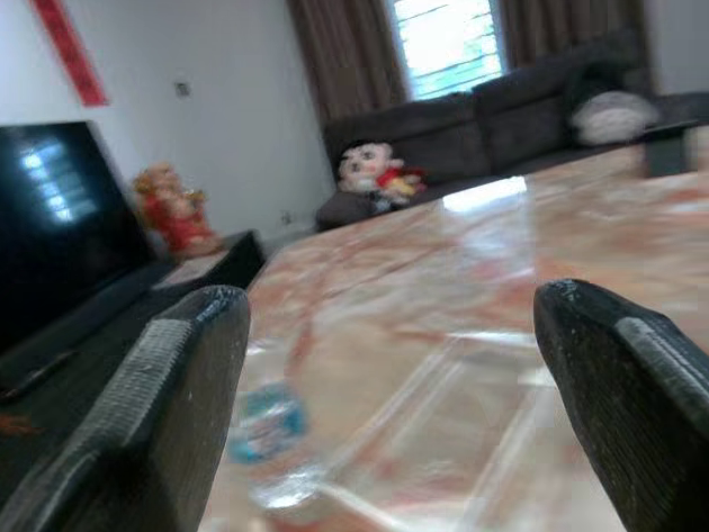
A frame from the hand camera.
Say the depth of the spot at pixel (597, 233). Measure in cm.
54.1

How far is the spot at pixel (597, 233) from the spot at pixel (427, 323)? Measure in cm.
24.7

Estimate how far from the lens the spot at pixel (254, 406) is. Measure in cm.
28.0

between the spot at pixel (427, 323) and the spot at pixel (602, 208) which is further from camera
spot at pixel (602, 208)

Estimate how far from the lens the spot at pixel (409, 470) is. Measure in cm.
29.6

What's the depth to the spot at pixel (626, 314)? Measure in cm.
7.3

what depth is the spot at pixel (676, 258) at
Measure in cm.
43.3

